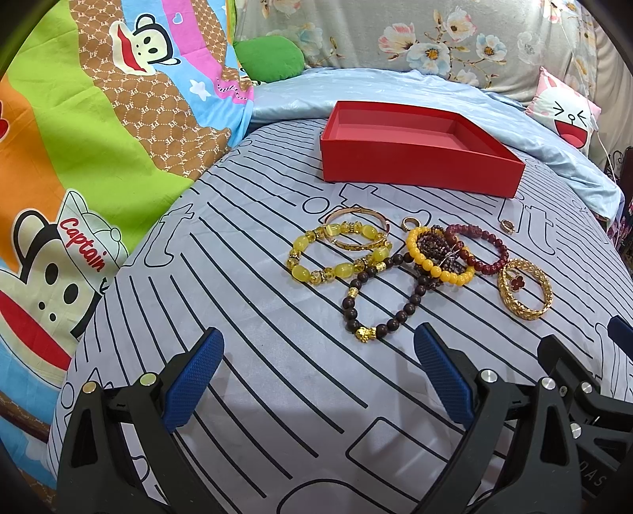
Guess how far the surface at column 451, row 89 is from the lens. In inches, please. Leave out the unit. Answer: 28
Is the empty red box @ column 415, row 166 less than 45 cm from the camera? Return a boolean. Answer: true
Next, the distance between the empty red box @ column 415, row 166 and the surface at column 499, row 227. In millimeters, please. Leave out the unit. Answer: 109
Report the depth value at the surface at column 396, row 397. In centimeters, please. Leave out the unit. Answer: 11
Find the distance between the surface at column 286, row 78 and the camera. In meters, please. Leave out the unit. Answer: 0.84
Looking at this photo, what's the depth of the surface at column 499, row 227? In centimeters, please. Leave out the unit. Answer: 19
